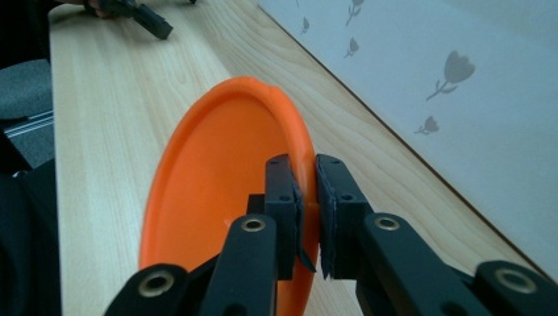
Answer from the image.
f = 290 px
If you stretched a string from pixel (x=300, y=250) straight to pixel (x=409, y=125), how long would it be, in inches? 6.7 in
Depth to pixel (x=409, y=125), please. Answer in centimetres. 21.7 cm
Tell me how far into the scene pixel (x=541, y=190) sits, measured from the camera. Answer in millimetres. 150 mm
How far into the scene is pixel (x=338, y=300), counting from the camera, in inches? 6.7 in
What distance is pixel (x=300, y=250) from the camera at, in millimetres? 87 mm
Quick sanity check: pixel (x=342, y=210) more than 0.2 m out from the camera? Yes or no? no
